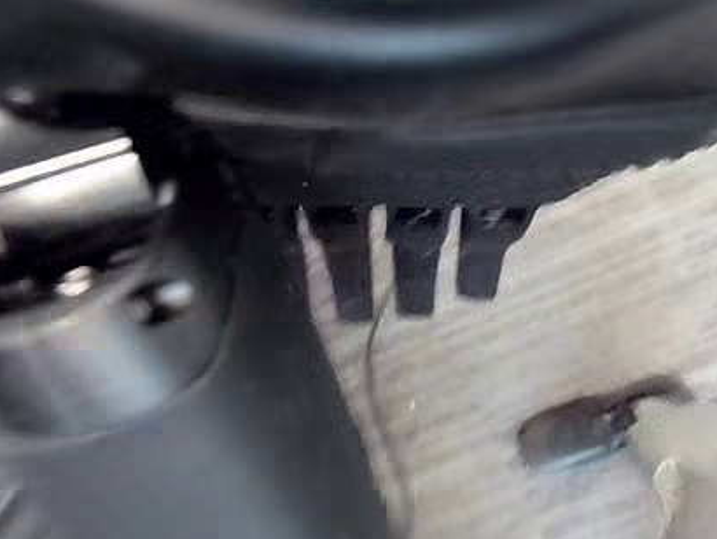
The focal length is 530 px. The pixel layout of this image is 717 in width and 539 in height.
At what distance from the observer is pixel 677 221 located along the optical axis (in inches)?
25.00

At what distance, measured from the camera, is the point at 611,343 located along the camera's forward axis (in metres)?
0.651

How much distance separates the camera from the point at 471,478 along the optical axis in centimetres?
68.8

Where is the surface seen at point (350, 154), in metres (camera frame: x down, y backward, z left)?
(-0.015, -0.070, 0.001)

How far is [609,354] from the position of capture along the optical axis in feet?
2.137

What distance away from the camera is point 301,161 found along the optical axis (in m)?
0.071

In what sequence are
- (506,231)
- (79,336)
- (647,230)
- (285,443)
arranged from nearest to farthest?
(79,336)
(285,443)
(506,231)
(647,230)

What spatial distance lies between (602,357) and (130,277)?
694mm

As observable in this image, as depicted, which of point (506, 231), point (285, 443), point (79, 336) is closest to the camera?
point (79, 336)

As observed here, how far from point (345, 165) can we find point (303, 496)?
0.046 meters

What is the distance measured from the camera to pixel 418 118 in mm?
61

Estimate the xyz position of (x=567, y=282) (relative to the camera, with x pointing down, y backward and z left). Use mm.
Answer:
(17, -660, -267)

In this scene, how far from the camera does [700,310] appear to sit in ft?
2.069

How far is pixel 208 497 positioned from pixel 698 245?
0.718 meters

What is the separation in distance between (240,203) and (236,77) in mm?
17

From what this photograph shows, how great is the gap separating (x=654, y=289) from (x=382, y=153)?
679 millimetres

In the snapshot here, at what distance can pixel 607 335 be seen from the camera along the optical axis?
65.2cm

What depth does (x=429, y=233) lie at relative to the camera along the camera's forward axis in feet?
0.405

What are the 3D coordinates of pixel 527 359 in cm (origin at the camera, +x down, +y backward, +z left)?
(11.6, -67.1, -21.7)

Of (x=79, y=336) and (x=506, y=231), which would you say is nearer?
(x=79, y=336)

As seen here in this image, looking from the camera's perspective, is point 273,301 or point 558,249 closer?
point 273,301

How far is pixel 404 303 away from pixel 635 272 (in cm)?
55.9
